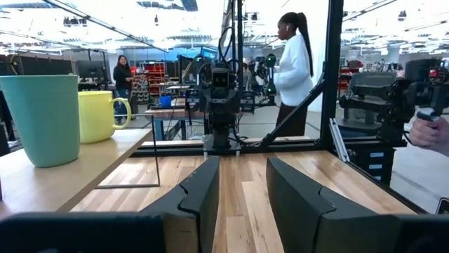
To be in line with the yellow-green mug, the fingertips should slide 0.244 meters left.
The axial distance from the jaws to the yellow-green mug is 0.293 meters.
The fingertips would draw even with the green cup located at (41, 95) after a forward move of 0.177 meters.
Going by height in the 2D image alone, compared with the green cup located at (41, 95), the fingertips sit lower.
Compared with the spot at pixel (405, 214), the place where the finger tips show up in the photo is higher.
